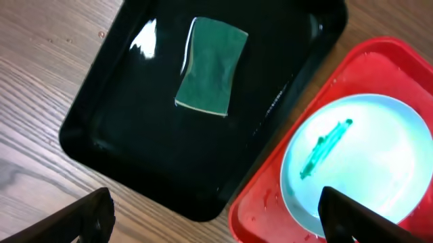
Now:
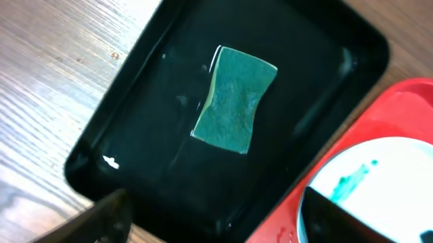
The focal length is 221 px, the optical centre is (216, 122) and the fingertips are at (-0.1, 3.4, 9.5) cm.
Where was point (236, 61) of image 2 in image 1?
[209, 29]
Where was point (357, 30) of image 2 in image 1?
out of view
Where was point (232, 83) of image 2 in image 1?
[207, 50]
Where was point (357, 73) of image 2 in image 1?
[323, 35]
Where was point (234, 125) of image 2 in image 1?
[212, 89]
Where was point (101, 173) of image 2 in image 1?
[95, 145]
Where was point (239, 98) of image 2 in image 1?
[215, 64]
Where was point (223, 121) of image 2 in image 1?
[202, 86]
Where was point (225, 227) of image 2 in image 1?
[214, 191]
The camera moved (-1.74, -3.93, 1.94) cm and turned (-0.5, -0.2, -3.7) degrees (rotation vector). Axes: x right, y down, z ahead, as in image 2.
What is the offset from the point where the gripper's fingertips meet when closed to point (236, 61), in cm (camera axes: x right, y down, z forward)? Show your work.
Same point in image 1: (209, 29)
Lens distortion: small
With the camera's turn undone = (209, 29) rotated by (0.5, 0.2, 3.7) degrees = (216, 26)
Shift in y = 26 - 61 = -35 px
Pixels from centre = 26 - 122 = -96 px
Depth = (focal length * move down - pixels from centre * move ahead) / shift = (221 * (-3.93) - (-96) * 1.94) / (-35) = (-868.53 - (-186.24)) / (-35) = -682.29 / (-35) = 19.5 cm
Right of the camera = (x - centre x) * depth / focal length = (236 - 216) * 19.5 / 221 = 1.8 cm
Down from the camera = (y - centre y) * depth / focal length = (61 - 122) * 19.5 / 221 = -5.4 cm
From the fingertips = (right, down, depth) - fingertips = (1.8, -5.4, 19.5) - (-0.1, 3.4, 9.5) = (1.9, -8.8, 10.0) cm
Between the fingers? no
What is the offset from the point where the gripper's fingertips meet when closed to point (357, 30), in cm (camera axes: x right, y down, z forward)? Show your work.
Same point in image 1: out of view, so can't triangulate
Depth ~ 19.1 cm
Right of the camera ~ 12.4 cm
Down from the camera ~ -8.1 cm
From the fingertips = (right, down, depth) - fingertips = (12.4, -8.1, 19.1) - (-0.1, 3.4, 9.5) = (12.5, -11.5, 9.6) cm
Between the fingers? no
